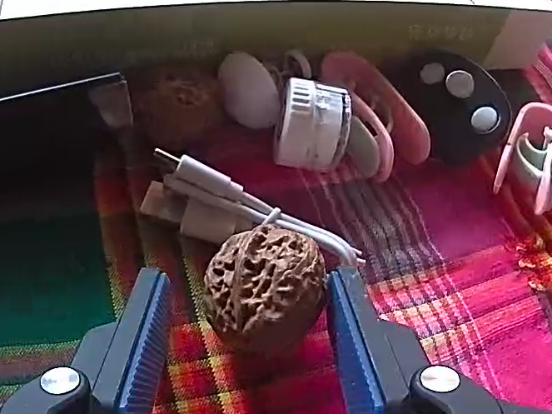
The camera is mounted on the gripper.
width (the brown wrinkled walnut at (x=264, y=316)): 2.7 cm
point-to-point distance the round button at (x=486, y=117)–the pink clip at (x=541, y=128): 2.9 cm
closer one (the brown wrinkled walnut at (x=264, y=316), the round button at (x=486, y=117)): the brown wrinkled walnut
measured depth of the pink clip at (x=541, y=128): 17.2 cm
